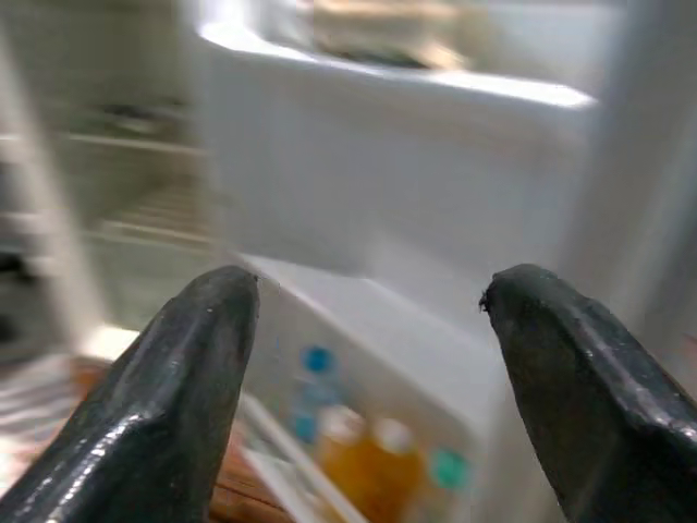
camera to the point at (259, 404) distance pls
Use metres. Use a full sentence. The depth of the point at (259, 404) is 0.560 metres.
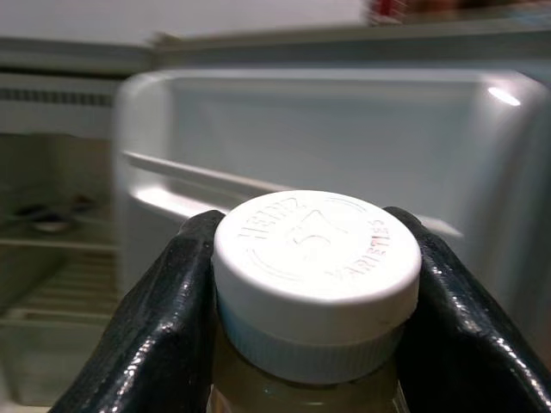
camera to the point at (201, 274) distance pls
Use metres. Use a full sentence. The depth of the point at (201, 274) is 0.064 metres.
